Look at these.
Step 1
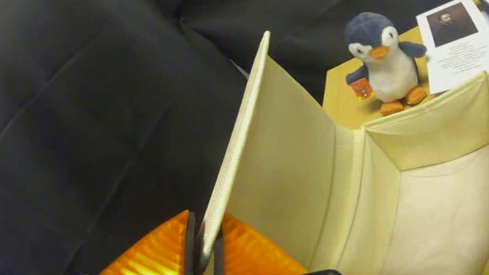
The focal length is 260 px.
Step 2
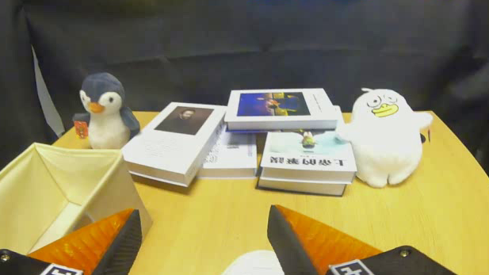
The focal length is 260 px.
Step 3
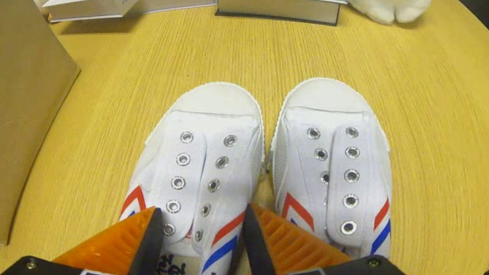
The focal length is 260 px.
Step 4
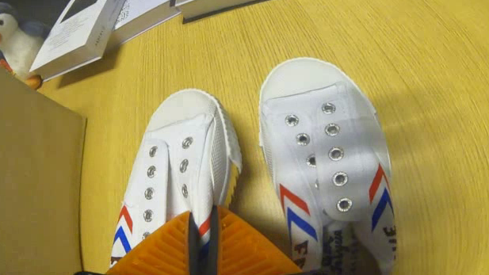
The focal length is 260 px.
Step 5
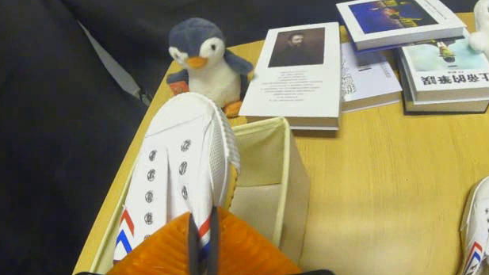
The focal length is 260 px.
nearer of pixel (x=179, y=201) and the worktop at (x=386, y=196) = pixel (x=179, y=201)
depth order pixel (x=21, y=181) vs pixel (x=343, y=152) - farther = pixel (x=21, y=181)
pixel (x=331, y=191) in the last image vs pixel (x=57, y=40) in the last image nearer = pixel (x=331, y=191) in the last image
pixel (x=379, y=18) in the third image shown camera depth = 11.4 inches
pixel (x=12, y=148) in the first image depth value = 19.0 inches
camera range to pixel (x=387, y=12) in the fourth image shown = 9.0 inches
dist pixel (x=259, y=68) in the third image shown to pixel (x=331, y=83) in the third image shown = 3.7 inches
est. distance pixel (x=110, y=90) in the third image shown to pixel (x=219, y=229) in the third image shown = 8.6 inches
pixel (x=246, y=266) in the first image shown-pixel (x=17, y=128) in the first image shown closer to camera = pixel (x=246, y=266) in the first image shown
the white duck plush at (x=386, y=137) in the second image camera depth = 16.1 inches
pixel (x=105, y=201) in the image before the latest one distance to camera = 10.4 inches
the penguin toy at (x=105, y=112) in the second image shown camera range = 19.9 inches
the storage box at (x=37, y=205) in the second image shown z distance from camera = 13.8 inches
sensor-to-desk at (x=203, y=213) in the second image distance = 17.1 inches
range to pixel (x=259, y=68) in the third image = 10.3 inches
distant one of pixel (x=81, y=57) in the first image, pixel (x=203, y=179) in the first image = pixel (x=203, y=179) in the first image
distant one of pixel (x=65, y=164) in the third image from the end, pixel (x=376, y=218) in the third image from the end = pixel (x=65, y=164) in the third image from the end
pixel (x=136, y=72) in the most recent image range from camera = 39.2 inches
